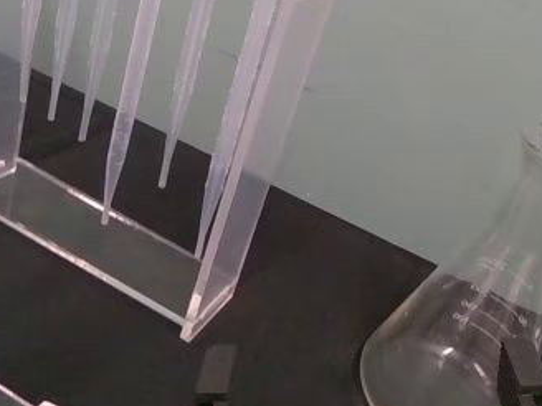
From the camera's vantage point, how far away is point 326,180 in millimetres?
746

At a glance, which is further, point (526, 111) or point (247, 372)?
point (526, 111)

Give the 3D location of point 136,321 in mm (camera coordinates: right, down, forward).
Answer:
(-63, 56, 325)

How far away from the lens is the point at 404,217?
2.367ft

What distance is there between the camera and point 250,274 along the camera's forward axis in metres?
0.38

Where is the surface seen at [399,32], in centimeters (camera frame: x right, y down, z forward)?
(13.0, -17.4, 64.1)

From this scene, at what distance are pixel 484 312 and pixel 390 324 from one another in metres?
0.06

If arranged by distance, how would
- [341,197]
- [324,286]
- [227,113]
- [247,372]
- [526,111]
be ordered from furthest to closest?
[341,197], [526,111], [324,286], [247,372], [227,113]

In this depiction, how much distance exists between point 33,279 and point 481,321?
211 mm

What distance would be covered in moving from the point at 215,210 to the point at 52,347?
0.09 meters

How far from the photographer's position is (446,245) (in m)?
0.71

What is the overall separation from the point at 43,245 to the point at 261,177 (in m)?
0.12

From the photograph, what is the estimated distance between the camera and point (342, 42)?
2.201ft

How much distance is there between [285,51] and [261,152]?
0.05 meters

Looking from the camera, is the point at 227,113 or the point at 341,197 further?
the point at 341,197

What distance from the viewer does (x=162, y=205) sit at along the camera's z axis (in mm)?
408

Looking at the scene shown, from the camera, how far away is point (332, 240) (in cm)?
42.2

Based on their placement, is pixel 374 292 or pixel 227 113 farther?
pixel 374 292

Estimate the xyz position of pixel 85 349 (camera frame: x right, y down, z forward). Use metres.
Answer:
(-0.082, 0.064, 0.304)

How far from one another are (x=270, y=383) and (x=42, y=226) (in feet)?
0.48

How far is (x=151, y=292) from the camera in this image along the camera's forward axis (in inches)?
13.32

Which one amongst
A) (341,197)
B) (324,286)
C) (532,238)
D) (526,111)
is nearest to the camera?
(532,238)

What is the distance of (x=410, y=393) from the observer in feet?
0.98
